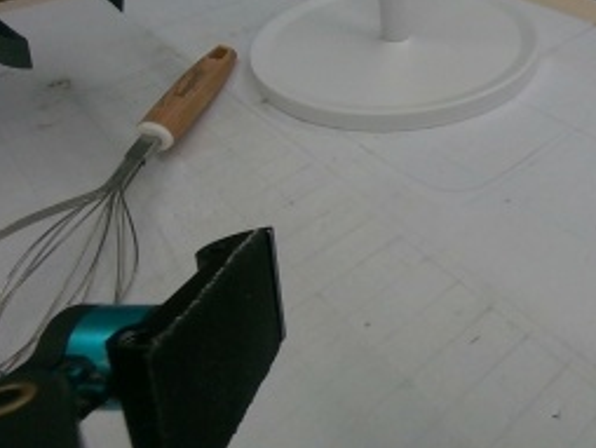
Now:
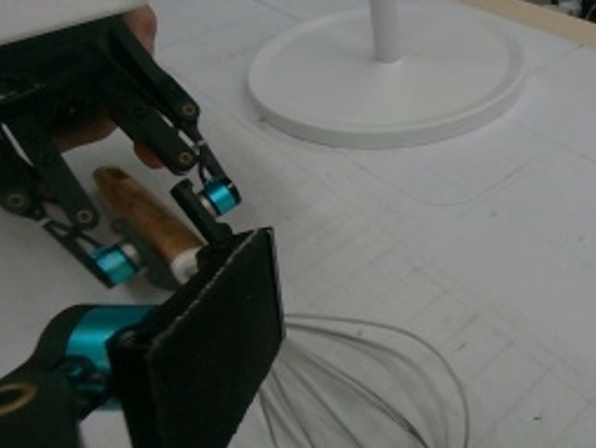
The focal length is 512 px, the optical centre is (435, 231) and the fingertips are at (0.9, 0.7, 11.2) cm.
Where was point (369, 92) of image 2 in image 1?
[376, 73]
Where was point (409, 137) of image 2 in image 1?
[418, 119]
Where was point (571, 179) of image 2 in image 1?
[587, 164]
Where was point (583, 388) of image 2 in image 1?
out of view
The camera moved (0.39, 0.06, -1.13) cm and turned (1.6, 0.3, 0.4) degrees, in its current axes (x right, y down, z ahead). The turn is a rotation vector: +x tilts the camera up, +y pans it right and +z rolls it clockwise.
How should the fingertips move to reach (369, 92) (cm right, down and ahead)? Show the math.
Same point in image 1: (376, 73)
Lens distortion: small
Without the rotation = (376, 73) rotated by (-1.6, -0.3, -0.4) degrees = (373, 89)
Shift in x = 373 - 369 = 4 px, too small to triangulate
Estimated depth ≈ 34.7 cm
Right of the camera = (x - centre x) × depth / focal length = (369 - 435) × 34.7 / 512 = -4.5 cm
Down from the camera = (y - centre y) × depth / focal length = (92 - 231) × 34.7 / 512 = -9.4 cm
Offset = (right, down, depth) - fingertips = (-4.5, -9.4, 34.7) - (0.9, 0.7, 11.2) = (-5.4, -10.1, 23.5) cm
Is that point where the fingertips would close? no
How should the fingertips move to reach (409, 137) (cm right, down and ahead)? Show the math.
Same point in image 1: (418, 119)
Lens distortion: small
Without the rotation = (418, 119) rotated by (-1.6, -0.3, -0.4) degrees = (415, 134)
Shift in x = 415 - 409 = 6 px, too small to triangulate
Estimated depth ≈ 31.4 cm
Right of the camera = (x - centre x) × depth / focal length = (409 - 435) × 31.4 / 512 = -1.6 cm
Down from the camera = (y - centre y) × depth / focal length = (137 - 231) × 31.4 / 512 = -5.8 cm
Offset = (right, down, depth) - fingertips = (-1.6, -5.8, 31.4) - (0.9, 0.7, 11.2) = (-2.5, -6.5, 20.2) cm
Is that point where the fingertips would close? no
